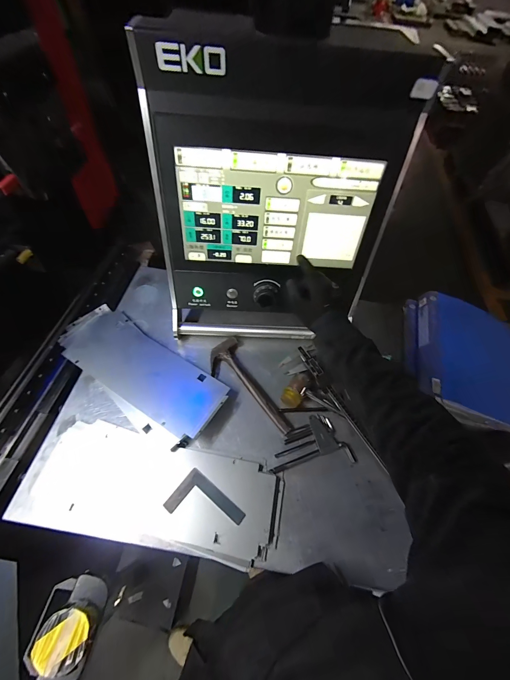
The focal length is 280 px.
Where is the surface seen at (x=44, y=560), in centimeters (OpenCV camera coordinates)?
(-43.6, 45.7, 59.0)

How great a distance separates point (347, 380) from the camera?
1.534ft

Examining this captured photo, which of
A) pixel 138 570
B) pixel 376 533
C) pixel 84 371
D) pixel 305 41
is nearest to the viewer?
pixel 305 41

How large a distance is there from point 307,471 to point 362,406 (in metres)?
0.208

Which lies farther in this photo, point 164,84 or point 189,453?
point 189,453

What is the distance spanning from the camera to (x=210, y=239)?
55.3 cm

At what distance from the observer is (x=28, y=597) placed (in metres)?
0.545

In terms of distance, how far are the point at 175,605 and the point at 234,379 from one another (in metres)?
1.060

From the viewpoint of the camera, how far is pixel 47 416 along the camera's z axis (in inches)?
25.18

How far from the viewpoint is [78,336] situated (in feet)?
2.219

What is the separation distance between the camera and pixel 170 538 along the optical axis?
0.492 m

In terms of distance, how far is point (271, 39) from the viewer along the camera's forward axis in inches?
15.70

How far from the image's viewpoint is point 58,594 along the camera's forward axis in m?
0.581

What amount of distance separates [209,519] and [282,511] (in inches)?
5.30

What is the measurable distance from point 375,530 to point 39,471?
63.9 cm

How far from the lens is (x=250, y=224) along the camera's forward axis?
1.747ft

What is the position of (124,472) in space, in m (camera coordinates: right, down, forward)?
(-0.251, 0.256, 0.548)

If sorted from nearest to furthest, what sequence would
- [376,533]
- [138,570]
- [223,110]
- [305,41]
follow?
[305,41], [223,110], [376,533], [138,570]

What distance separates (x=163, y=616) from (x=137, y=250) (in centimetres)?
135.7

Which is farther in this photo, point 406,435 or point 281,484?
point 281,484

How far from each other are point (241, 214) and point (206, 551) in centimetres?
59.7

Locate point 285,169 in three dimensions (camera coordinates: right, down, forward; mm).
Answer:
(50, -284, 472)

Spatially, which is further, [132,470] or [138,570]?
[138,570]
